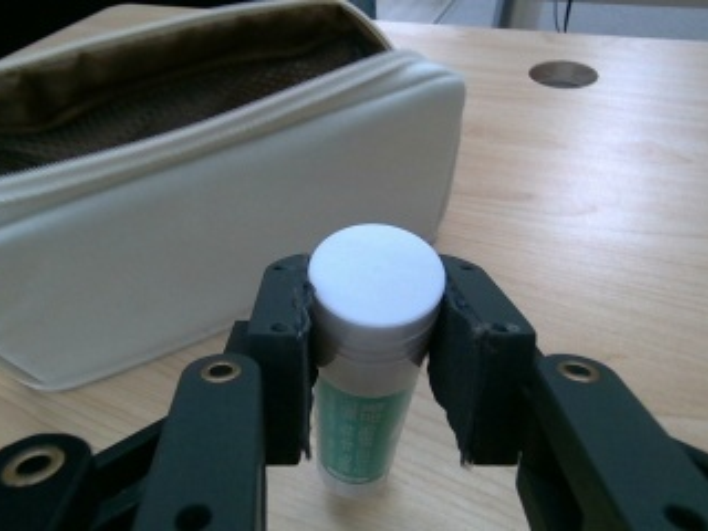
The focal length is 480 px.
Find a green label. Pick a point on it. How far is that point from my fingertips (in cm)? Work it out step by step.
Where the fingertips would meet: at (368, 302), depth ≈ 11.2 cm
Green label: at (359, 419), depth ≈ 10.8 cm
Ahead = object depth - fingertip depth = 10.8 - 11.2 = -0.4 cm
Right of the fingertips ≈ -0.2 cm
Down from the fingertips ≈ 2.6 cm
Total distance = √(ahead² + right² + down²) = √((-0.4)² + (-0.2)² + 2.6²) = 2.6 cm
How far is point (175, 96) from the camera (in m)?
0.202
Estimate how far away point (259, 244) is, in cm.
18.6
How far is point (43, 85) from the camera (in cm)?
17.5
